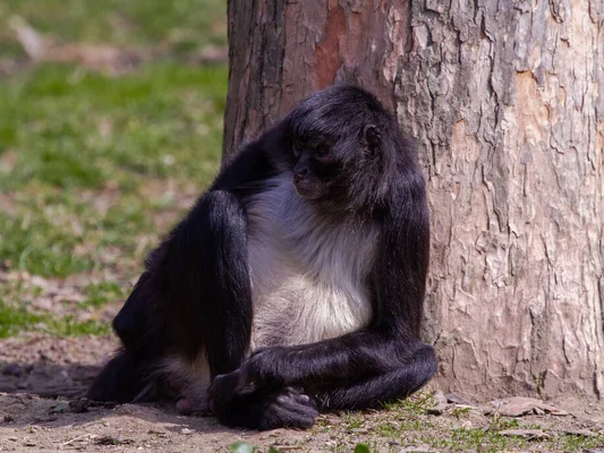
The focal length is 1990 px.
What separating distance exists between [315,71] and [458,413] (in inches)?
86.2

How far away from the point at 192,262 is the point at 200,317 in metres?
0.32

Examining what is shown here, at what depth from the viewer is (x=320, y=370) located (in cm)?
1035

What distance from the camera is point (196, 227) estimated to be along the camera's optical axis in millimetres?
10520

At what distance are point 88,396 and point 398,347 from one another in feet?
8.76

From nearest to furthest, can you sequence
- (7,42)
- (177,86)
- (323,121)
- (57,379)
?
(323,121) → (57,379) → (177,86) → (7,42)

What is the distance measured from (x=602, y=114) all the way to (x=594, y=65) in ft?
1.00

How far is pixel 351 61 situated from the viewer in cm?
1124

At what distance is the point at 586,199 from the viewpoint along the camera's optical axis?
11307mm

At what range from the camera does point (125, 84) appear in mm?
24956

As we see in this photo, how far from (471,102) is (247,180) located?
4.53 ft

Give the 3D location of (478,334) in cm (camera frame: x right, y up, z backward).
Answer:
(100, -61, -1126)

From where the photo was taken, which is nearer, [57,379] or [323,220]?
[323,220]

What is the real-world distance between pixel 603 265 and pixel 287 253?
192 centimetres

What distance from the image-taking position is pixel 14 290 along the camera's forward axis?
53.7 ft

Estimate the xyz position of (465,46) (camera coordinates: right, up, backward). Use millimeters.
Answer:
(890, 980, -10849)

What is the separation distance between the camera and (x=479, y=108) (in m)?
10.9

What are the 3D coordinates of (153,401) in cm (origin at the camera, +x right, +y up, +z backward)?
(-89, -105, -1191)

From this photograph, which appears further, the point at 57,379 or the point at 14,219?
the point at 14,219

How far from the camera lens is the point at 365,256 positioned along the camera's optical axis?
10.8 meters

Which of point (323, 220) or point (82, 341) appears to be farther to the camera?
point (82, 341)

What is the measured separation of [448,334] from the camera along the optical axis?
11302mm

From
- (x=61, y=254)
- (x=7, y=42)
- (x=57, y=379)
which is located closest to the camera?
(x=57, y=379)
